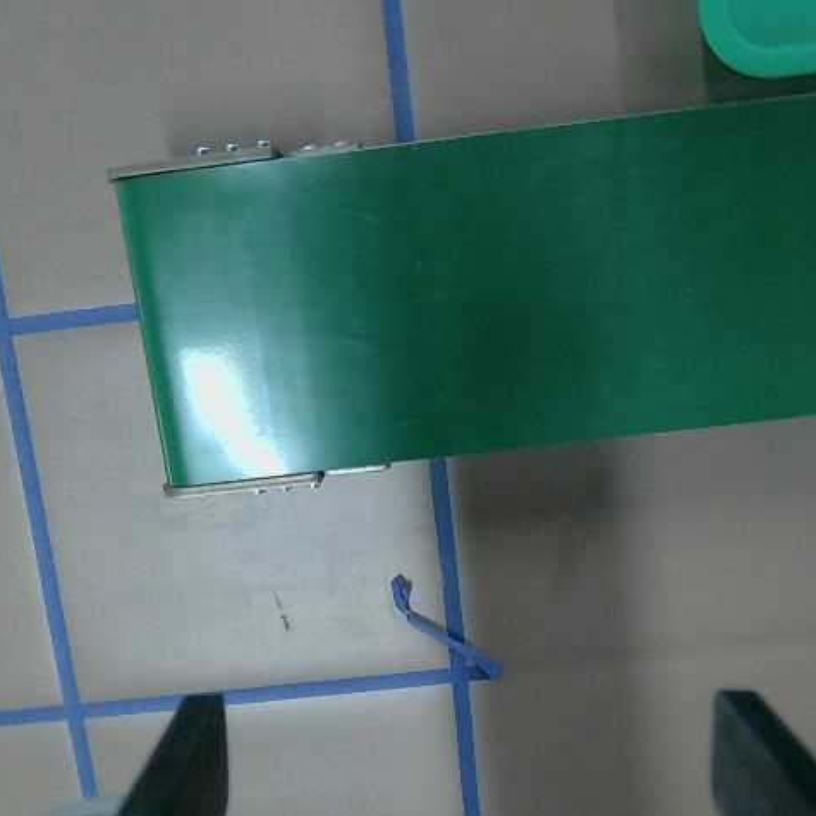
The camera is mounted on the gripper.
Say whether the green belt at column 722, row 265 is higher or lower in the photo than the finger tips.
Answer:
The green belt at column 722, row 265 is higher in the photo.
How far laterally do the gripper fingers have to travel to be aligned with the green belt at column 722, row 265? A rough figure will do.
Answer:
From here, 13 centimetres right.
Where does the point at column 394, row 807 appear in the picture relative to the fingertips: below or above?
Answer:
The point at column 394, row 807 appears below the fingertips in the picture.
